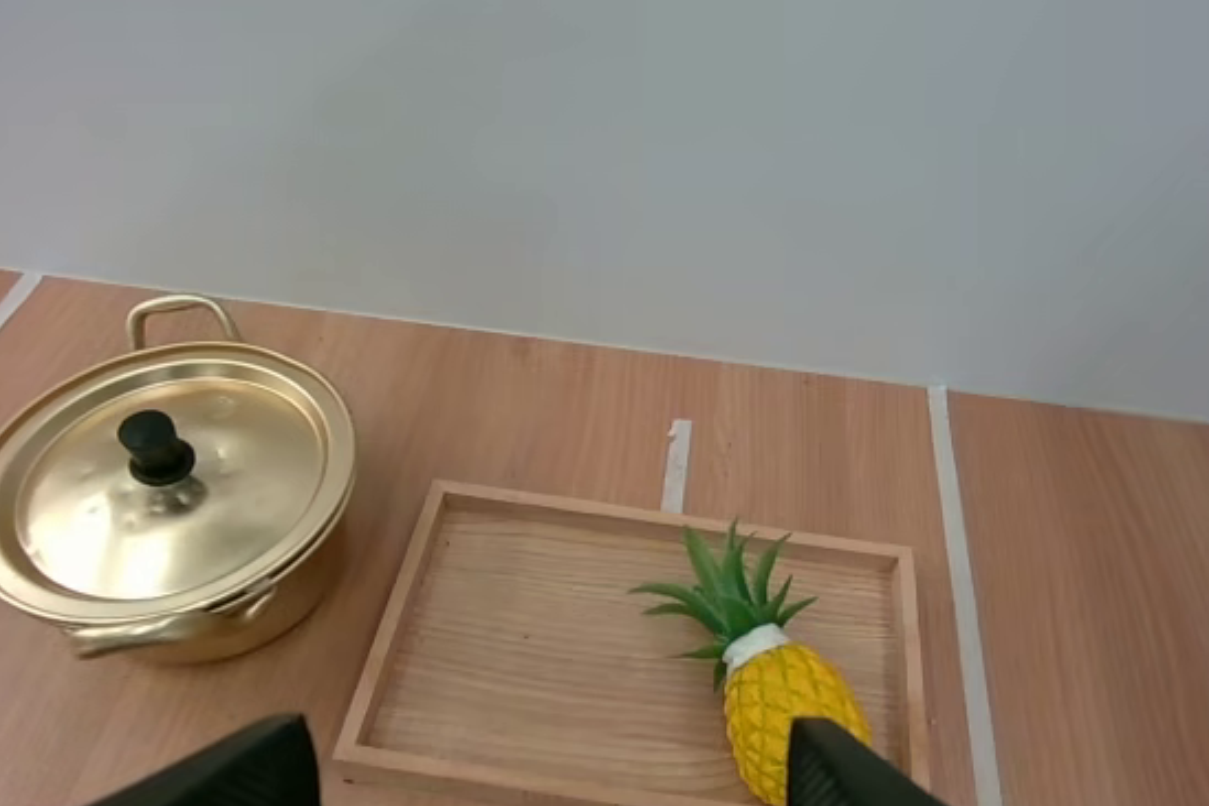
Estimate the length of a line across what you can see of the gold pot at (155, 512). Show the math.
Actual size ≈ 16.6 cm
Opposite edges: (40, 399), (317, 600)
Size in the image = √((317 - 40)² + (600 - 399)²) = 342 px
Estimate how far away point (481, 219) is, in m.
0.497
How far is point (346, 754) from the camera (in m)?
0.366
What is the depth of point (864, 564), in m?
0.455
